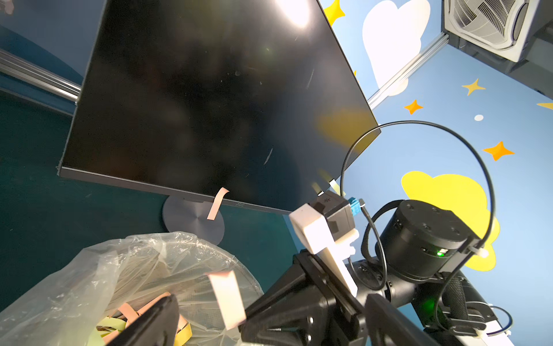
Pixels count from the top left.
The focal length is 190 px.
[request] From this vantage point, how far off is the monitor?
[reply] Roughly 11.0 inches.
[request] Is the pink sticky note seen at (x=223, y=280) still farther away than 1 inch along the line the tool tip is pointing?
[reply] Yes
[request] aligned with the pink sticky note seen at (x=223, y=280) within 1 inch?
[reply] No
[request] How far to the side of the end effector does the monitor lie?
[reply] I'd say 2.9 inches to the left.
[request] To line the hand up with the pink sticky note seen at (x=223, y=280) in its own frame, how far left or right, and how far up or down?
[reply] It's 1.5 inches to the left and 1.6 inches down in the gripper's frame.
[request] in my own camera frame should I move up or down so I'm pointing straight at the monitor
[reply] Head up to aim at the monitor.
